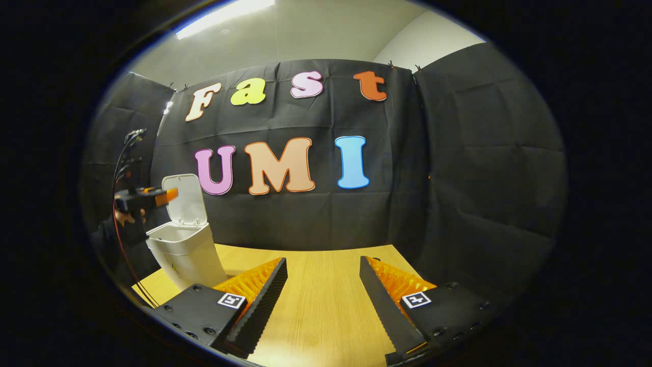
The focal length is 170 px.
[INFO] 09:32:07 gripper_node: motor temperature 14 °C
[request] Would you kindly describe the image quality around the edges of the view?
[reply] Fisheye distortion with dark, black edges
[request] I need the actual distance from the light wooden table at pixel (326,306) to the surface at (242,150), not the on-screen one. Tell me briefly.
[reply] Roughly 87.6 centimeters.
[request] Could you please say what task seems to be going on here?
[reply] A gripper setup appears to be used for handling a small white bin on a table.
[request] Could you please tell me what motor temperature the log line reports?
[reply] 14 °C
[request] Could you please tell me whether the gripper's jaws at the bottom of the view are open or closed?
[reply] Open
